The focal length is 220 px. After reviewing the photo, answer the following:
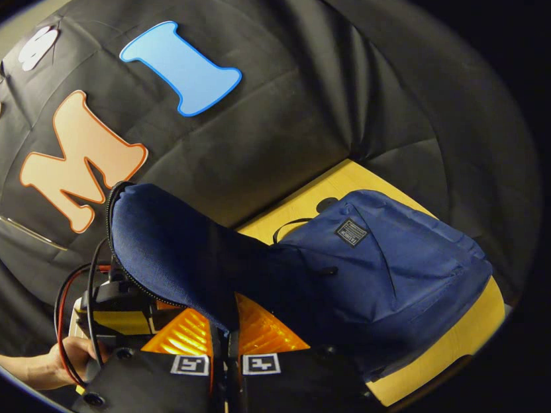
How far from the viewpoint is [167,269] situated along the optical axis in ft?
0.307

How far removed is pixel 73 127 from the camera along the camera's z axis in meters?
0.292

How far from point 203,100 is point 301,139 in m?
0.244

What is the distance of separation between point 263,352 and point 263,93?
1.570ft

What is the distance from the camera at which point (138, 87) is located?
318 millimetres

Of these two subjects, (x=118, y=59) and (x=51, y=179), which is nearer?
(x=118, y=59)

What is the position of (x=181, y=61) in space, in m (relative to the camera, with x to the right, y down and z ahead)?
(-0.174, -0.357, 0.319)

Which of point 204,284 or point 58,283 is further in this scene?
point 58,283

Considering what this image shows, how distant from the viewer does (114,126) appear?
339 mm

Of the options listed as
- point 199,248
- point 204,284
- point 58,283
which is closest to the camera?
point 204,284

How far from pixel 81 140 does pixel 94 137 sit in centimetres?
3.9

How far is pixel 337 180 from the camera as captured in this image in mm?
515

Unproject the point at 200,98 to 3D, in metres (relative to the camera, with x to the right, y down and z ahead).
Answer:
(-0.143, -0.260, 0.372)

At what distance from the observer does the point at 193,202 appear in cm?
49.1

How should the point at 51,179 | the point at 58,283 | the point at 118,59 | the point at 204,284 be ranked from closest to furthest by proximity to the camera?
the point at 204,284 → the point at 118,59 → the point at 51,179 → the point at 58,283

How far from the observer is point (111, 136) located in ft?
1.136

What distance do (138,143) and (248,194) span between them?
0.977ft

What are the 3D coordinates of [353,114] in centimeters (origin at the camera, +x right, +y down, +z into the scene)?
(21.4, -26.0, 47.7)

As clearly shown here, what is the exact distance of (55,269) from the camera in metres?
0.425

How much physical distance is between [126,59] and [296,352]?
1.922 feet

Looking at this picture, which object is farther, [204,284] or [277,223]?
[277,223]

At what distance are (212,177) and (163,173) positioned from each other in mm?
114

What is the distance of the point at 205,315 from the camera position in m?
0.088
